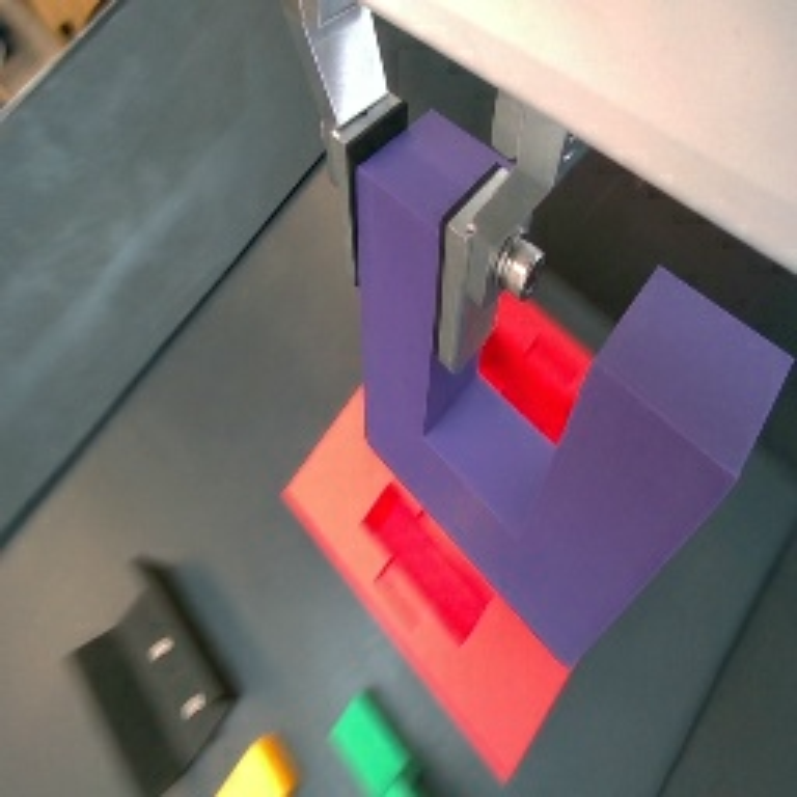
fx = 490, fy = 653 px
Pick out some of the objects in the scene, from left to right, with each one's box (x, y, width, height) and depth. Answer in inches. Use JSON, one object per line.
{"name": "black metal bracket", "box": [72, 560, 161, 234], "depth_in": 16.6}
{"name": "green block", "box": [330, 691, 87, 106], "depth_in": 13.8}

